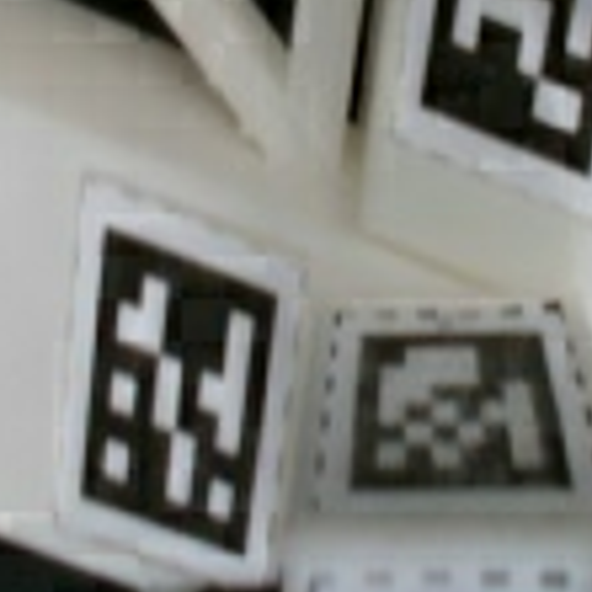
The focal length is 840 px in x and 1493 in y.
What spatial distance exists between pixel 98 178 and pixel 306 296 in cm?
2.5

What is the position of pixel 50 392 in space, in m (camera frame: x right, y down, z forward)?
(-0.029, 0.006, 0.105)

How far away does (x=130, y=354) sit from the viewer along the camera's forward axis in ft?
0.337

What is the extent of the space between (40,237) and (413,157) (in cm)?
4.3

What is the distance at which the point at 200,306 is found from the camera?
0.101 metres

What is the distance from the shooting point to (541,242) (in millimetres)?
95

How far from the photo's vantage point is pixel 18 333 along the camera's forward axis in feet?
0.340

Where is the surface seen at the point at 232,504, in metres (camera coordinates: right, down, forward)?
(-0.008, 0.014, 0.105)

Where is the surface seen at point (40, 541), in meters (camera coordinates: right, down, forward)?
(-0.031, 0.017, 0.109)

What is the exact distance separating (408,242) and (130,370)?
34mm

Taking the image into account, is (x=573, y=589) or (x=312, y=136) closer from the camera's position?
(x=573, y=589)

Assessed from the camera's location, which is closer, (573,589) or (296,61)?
(573,589)

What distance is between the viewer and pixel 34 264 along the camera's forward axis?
10.2 centimetres

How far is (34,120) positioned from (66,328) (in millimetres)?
14

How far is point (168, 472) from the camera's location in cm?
10.5

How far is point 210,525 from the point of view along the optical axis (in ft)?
0.349

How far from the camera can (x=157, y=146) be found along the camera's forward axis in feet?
0.328

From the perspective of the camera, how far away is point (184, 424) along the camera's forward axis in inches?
4.09

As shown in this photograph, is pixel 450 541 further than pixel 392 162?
No

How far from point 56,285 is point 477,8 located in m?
0.052
